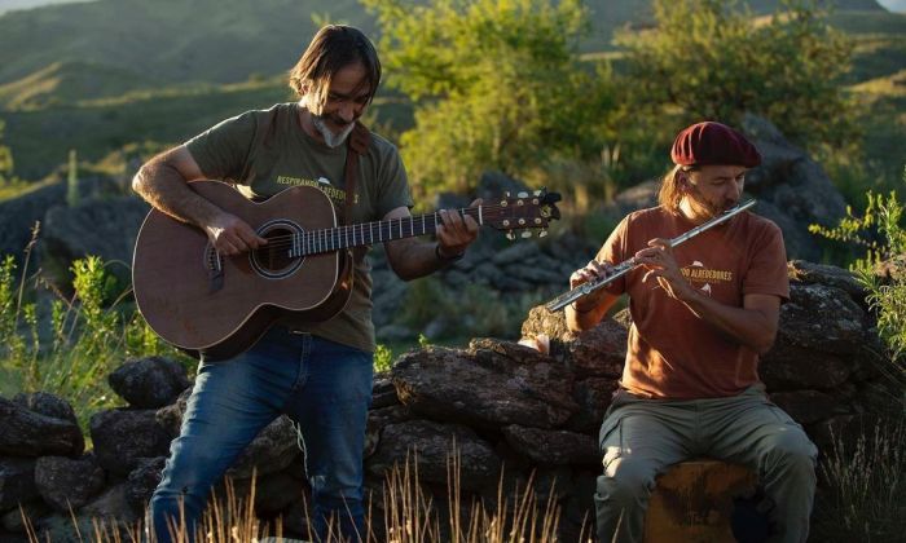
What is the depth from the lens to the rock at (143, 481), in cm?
480.1
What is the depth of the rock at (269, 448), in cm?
469.9
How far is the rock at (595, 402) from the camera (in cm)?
494.5
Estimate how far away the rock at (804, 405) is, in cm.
498.8
